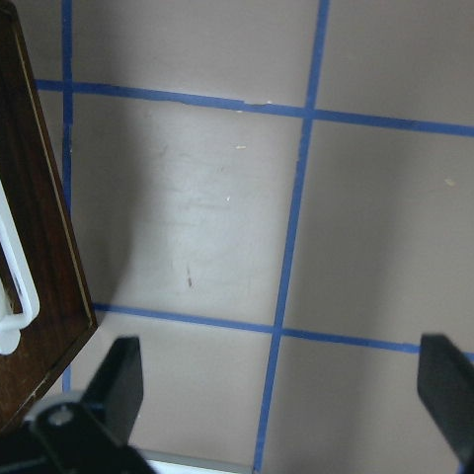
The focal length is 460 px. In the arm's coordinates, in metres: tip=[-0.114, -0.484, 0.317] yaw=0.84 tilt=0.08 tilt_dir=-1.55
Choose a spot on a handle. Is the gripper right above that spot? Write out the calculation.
Handle: pixel (4, 325)
Spot straight below the gripper: (282, 192)
Error right in the image ≈ -0.206 m
Error up in the image ≈ -0.071 m
Image right, in the arm's axes = (cos(yaw), sin(yaw)) = (cos(0.84), sin(0.84)) = (0.667, 0.745)
Image up, in the arm's axes = (-sin(yaw), cos(yaw)) = (-0.745, 0.667)
Move = error right * image right + error up * image up = -0.206 * (0.667, 0.745) + (-0.071) * (-0.745, 0.667) = (-0.085, -0.201) m
Goal = tip + move = (-0.114, -0.484) + (-0.085, -0.201) = (-0.199, -0.685) m
Distance to move = sqrt((-0.085)^2 + (-0.201)^2) = 0.218 m
Lined up (within 0.02 m)? 0.218 >= 0.02, so no
